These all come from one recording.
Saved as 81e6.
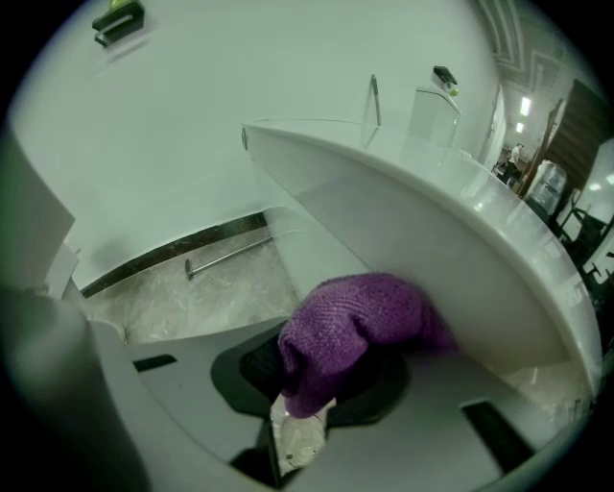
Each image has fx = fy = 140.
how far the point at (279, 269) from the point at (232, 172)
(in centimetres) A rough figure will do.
From the point at (279, 269) to the point at (232, 172) it is 47 cm.

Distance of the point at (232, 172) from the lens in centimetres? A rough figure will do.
The camera's distance to the point at (232, 172) comes out to 55 cm.

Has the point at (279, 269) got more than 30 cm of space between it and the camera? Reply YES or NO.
YES.

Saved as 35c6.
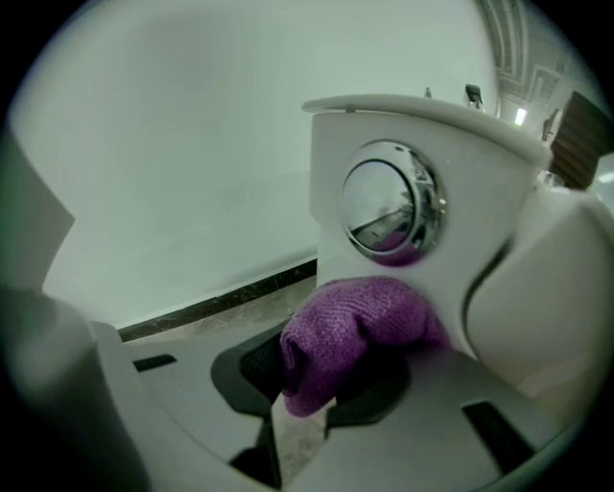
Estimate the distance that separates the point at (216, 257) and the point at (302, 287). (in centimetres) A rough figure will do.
Between the point at (216, 257) and the point at (302, 287), the distance is 34 cm.

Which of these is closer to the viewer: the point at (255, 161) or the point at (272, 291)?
The point at (255, 161) and the point at (272, 291) differ in depth, and the closer of them is the point at (255, 161).

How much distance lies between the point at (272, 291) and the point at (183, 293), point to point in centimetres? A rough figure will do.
The distance from the point at (272, 291) to the point at (183, 293) is 31 cm.

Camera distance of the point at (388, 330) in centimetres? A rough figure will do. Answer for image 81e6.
Looking through the camera, the point at (388, 330) is about 6 cm away.

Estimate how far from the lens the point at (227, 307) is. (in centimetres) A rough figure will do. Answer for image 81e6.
From where the picture was taken, the point at (227, 307) is about 48 cm away.

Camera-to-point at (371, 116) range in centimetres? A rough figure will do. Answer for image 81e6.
The camera is separated from the point at (371, 116) by 60 cm.

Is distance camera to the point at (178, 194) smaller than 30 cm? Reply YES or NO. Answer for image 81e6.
NO.

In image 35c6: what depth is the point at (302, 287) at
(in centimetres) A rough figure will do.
Relative to the camera, the point at (302, 287) sits at a depth of 57 cm.

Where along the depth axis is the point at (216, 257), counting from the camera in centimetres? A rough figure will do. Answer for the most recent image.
The distance between the lens and the point at (216, 257) is 35 cm.

